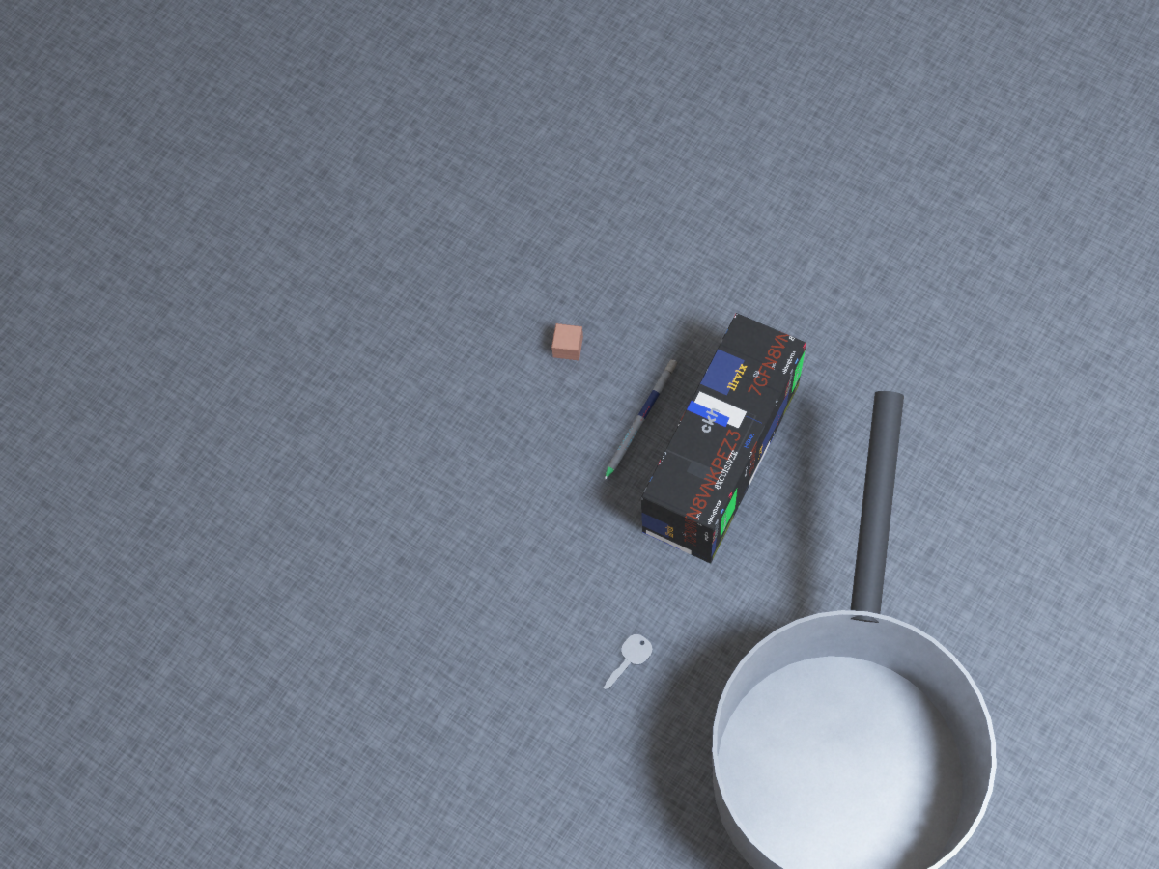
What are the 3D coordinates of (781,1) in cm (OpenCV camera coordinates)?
(18.7, -40.0, 159.8)

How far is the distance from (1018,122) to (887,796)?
615mm

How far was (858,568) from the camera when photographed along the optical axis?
1.28 meters

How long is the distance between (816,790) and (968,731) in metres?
0.12

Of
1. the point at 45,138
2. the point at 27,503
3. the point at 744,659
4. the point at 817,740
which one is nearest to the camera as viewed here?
the point at 744,659

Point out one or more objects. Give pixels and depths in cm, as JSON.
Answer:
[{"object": "block", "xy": [567, 342], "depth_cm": 145.6}, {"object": "pot", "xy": [854, 723], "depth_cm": 134.5}]

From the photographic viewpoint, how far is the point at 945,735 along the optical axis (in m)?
1.34

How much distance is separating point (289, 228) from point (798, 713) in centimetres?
61.4

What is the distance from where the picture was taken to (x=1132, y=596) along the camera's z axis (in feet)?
4.52

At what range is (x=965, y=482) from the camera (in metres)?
1.42

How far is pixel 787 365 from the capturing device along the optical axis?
1.37 m

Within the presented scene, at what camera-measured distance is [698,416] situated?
1.35 metres

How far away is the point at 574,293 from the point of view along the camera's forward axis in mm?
1498

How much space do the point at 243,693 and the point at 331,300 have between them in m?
0.35

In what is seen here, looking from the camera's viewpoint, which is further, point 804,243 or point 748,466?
point 804,243

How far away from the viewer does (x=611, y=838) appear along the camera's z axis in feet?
4.35

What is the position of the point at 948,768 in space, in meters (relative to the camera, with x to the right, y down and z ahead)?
(0.284, 0.256, 1.329)

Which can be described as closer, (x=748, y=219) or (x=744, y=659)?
(x=744, y=659)
